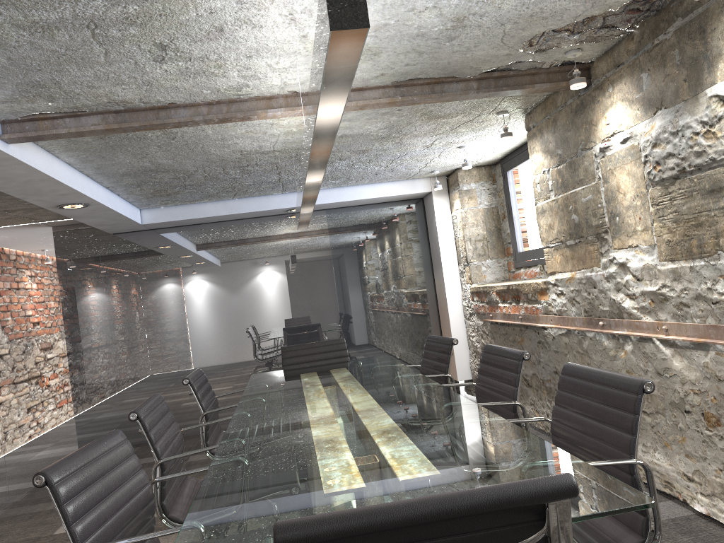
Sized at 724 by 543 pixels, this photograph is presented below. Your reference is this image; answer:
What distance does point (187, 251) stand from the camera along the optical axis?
19.9ft

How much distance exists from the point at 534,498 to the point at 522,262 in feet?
14.9

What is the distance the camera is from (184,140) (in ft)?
11.8

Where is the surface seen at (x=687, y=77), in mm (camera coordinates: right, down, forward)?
(1280, -763, 2465)

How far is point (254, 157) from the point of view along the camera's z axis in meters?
4.23

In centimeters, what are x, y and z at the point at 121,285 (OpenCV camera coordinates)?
(-229, 14, 598)

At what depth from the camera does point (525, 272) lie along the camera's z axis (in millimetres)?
5276

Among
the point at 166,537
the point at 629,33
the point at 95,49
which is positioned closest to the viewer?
the point at 95,49

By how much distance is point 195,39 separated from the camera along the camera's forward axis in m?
2.29

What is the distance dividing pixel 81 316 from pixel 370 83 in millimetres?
4172

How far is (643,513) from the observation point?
1.59 meters

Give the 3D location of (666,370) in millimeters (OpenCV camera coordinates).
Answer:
(1388, 453, 2860)

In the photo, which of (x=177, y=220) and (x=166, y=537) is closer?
(x=166, y=537)

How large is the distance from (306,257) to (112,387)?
221 centimetres

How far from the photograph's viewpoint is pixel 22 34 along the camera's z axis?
6.81ft

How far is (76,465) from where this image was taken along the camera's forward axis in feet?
5.31

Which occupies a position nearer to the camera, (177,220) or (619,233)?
(619,233)

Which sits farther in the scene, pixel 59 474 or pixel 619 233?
pixel 619 233

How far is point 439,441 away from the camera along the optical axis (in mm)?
1780

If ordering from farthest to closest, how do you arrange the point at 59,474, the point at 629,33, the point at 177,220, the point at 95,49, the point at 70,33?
the point at 177,220 → the point at 629,33 → the point at 95,49 → the point at 70,33 → the point at 59,474

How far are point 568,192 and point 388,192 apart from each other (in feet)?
8.33

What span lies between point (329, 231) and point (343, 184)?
65 cm

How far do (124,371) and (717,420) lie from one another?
198 inches
